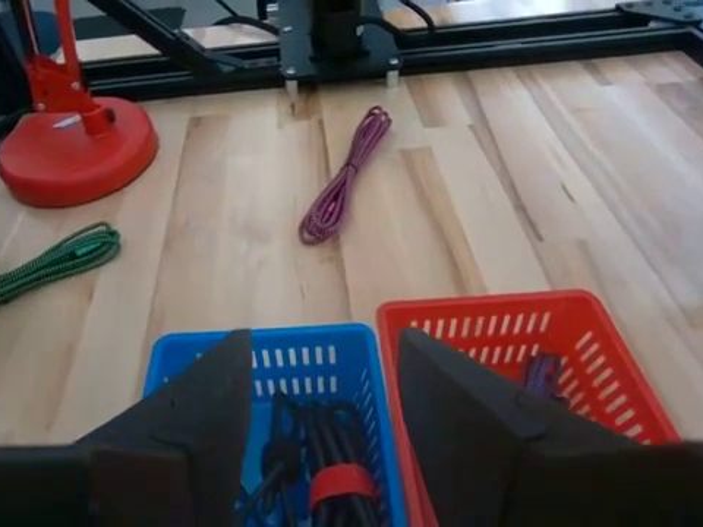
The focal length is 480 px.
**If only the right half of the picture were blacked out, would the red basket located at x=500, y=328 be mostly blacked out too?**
yes

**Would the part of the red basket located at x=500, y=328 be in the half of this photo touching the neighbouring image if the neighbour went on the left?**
no

